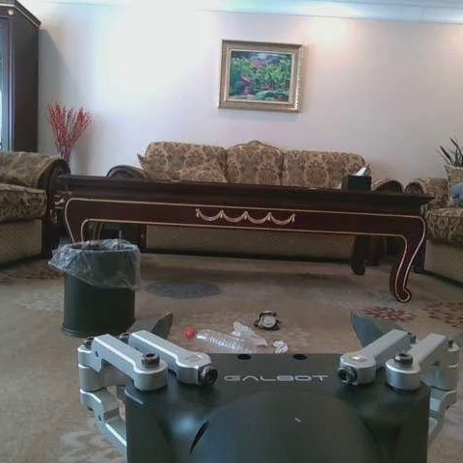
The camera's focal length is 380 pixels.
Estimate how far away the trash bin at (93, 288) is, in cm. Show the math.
Actual size ≈ 21.0 cm
Endpoints: (64, 291), (137, 284)
Size in pixels = sqrt((137 - 64)^2 + (291 - 284)^2) = 73 px
Depth = focal length * actual size / size in pixels = 380 * 21.0 / 73 = 109.3 cm
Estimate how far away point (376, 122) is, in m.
3.715
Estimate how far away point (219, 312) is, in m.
1.465
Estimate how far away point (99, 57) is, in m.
3.670
